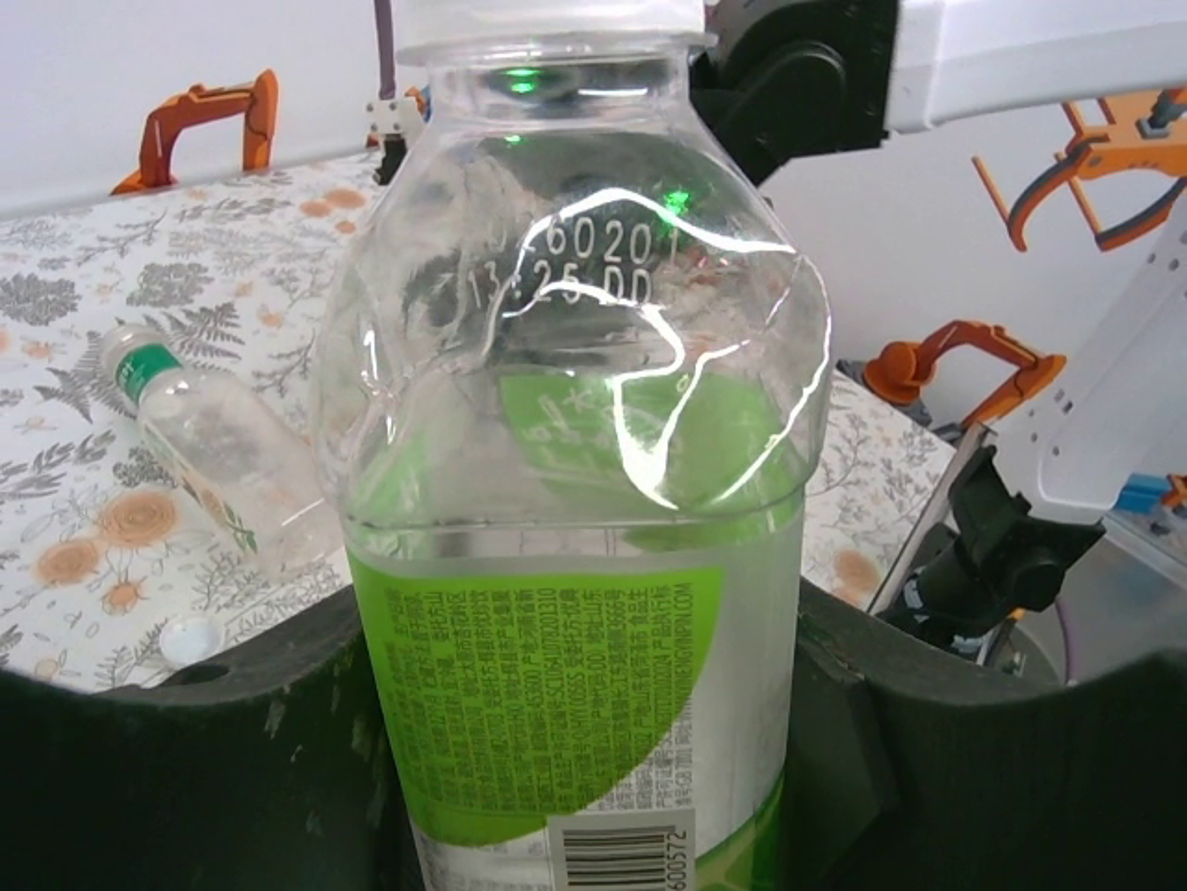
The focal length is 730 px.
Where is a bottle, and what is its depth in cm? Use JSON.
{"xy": [570, 375], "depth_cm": 6.8}
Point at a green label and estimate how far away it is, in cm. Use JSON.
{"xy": [529, 687], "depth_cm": 7.3}
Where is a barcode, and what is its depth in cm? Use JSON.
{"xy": [633, 852], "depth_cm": 8.1}
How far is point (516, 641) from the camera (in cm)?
7.1
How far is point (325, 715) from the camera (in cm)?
7.3
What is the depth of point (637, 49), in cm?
7.4
